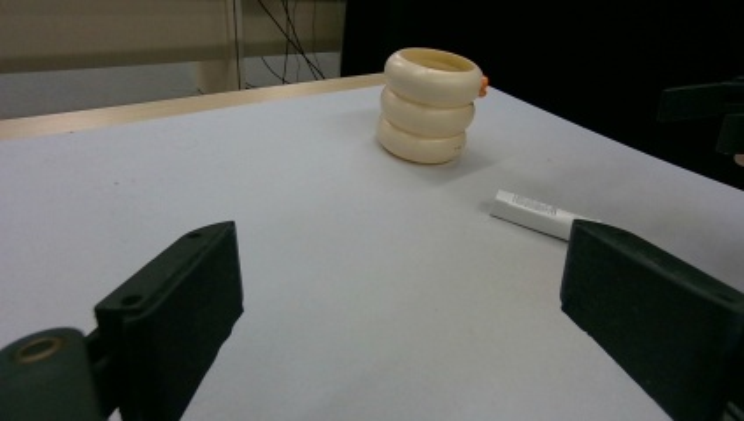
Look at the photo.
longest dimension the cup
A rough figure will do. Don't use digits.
One hundred thirty-two millimetres
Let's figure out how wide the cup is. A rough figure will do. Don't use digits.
Ninety-three millimetres
